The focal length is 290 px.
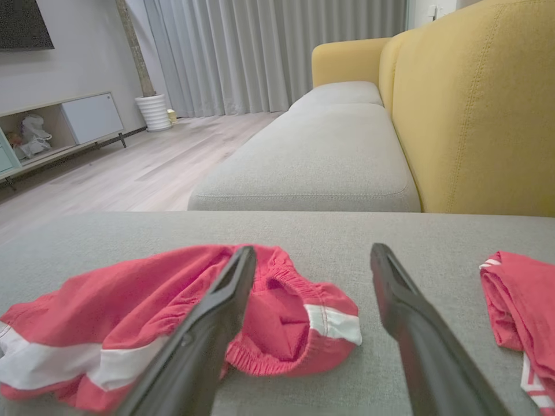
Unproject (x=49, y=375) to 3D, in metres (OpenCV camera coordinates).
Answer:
(-0.178, 0.130, 0.223)

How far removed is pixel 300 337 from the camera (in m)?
0.22

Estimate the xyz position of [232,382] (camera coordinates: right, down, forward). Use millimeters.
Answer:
(-36, 138, 219)

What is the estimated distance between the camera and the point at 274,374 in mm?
181

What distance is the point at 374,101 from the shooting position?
1.64 meters

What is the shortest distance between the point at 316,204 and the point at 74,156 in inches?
118.27

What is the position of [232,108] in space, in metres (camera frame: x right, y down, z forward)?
(-0.589, -1.332, 4.016)

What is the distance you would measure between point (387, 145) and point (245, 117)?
123.76 inches

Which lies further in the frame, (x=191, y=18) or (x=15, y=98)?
(x=191, y=18)

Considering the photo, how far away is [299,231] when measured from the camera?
0.41 m

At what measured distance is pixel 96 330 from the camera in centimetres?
24.0

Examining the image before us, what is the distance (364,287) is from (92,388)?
0.25 meters

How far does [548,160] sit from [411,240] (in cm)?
30.0

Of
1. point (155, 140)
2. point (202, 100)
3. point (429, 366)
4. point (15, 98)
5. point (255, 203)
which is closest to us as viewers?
point (429, 366)

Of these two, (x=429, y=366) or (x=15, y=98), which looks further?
(x=15, y=98)

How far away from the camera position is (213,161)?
7.062 feet

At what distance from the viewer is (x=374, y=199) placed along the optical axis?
0.59 meters

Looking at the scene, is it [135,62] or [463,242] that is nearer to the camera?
[463,242]

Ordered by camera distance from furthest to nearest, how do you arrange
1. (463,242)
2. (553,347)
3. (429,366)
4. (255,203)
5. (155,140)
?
(155,140) > (255,203) > (463,242) > (553,347) > (429,366)

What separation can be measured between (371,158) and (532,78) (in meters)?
0.36

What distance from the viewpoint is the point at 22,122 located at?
2299 millimetres

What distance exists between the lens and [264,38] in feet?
11.52

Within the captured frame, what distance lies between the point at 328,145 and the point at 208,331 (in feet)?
2.56
